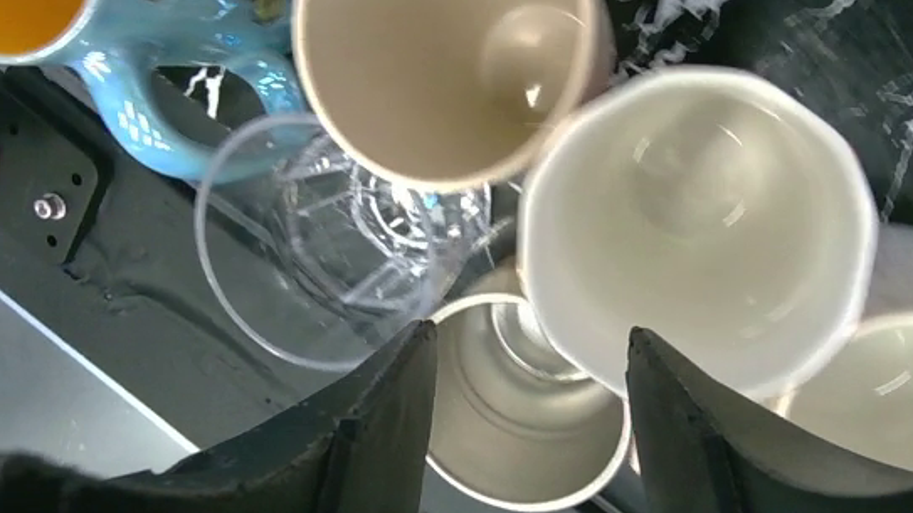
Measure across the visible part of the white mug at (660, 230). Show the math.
Physical span ≈ 8.0 cm
Edge pixels: (522, 227), (875, 236)
Span in the image = √((875 − 522)² + (236 − 227)²) = 353 px
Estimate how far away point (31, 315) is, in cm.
35.9
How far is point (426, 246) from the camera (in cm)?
29.7
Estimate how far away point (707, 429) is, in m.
0.086
